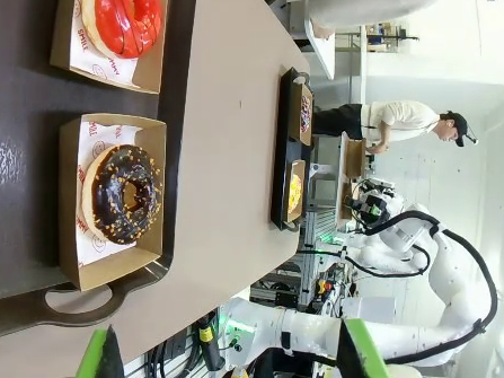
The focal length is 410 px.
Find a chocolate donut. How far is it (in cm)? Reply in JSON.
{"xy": [120, 194], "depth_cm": 35.3}
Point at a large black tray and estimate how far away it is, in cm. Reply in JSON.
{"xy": [15, 100], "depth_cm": 26.8}
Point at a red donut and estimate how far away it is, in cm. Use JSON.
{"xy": [120, 0], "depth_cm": 31.4}
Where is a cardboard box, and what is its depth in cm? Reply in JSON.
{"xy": [90, 275], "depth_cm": 33.4}
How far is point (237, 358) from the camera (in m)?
1.119
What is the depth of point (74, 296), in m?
0.347
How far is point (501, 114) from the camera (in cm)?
357.0
